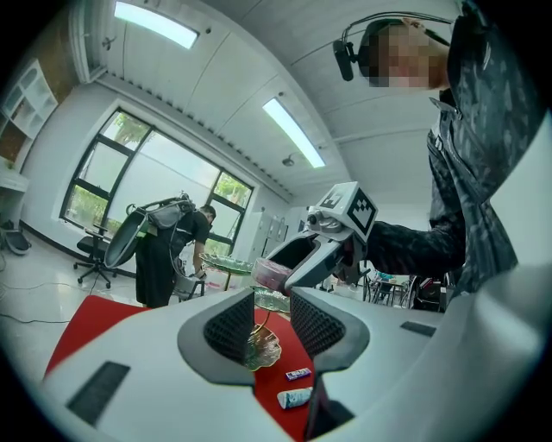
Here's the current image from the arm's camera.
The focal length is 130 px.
sensor-to-spot at 316,269 distance (feet)	0.5
sensor-to-spot at 368,218 distance (feet)	0.6
depth to the spot at 245,172 (feet)	9.5
straight-line distance the spot at 316,269 to the spot at 245,172 (feet)	10.1
